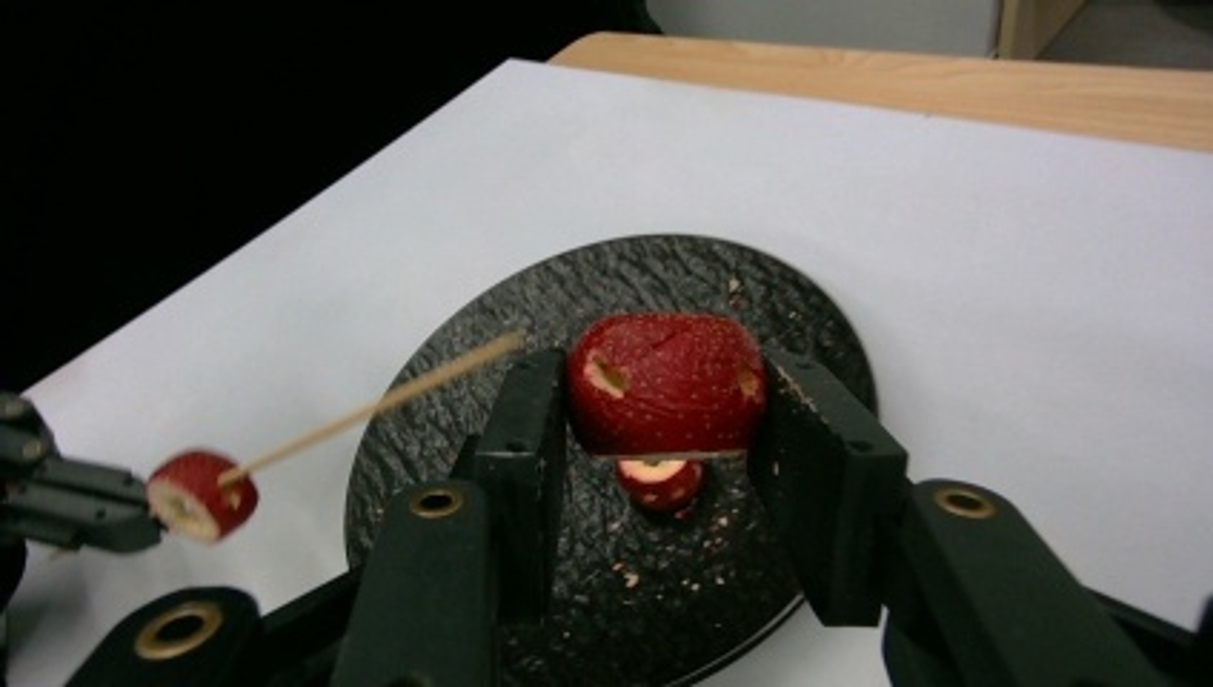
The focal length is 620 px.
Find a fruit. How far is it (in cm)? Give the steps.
Location: (198, 508)
Edge pixels: (170, 461), (230, 530)
Span in the image = sqrt((230 - 170)^2 + (530 - 461)^2) = 91 px
Real span ≈ 2.7 cm
Distance from the camera = focal length * real span / span in the image = 620 * 2.7 / 91 = 18.4 cm
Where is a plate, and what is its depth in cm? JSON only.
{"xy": [676, 591], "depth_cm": 19.3}
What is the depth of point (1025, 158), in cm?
28.8
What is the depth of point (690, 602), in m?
0.187
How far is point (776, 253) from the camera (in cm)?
30.2
